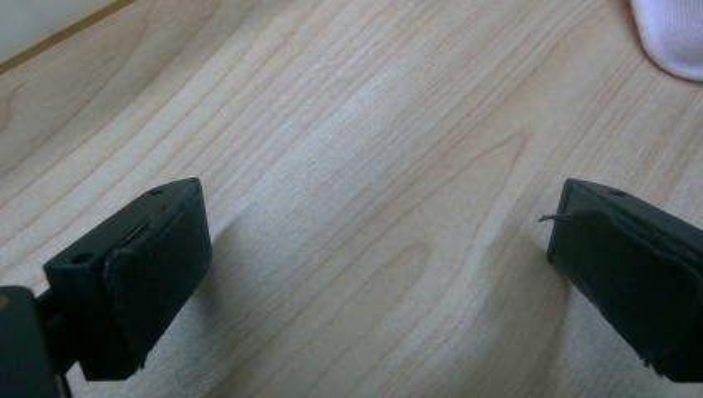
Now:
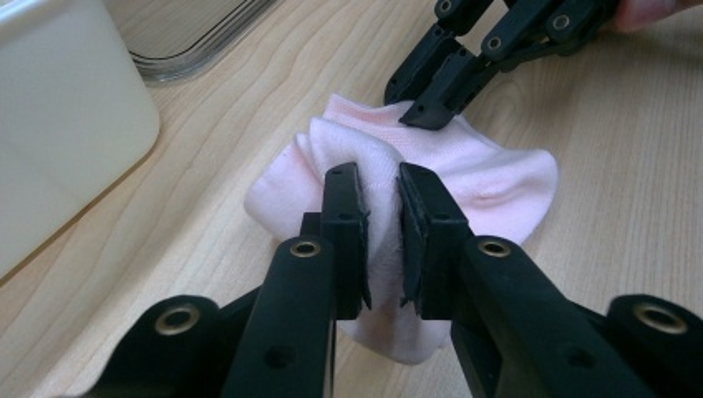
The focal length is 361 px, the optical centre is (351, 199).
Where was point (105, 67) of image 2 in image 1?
out of view
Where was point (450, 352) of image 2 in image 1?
out of view
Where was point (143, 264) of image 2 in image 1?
out of view
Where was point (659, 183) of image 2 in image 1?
out of view
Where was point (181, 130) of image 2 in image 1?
out of view
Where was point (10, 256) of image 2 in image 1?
out of view
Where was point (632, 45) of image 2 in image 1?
out of view
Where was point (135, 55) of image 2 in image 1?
out of view
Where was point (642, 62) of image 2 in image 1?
out of view
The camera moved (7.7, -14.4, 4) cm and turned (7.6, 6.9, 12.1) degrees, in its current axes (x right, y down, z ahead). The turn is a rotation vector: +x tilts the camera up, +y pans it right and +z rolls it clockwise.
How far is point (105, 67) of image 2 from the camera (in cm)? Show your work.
Same point in image 1: out of view, so can't triangulate
Depth by eye ≈ 12.8 cm
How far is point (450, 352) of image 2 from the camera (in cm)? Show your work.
Same point in image 1: out of view, so can't triangulate
Depth by eye ≈ 12.2 cm
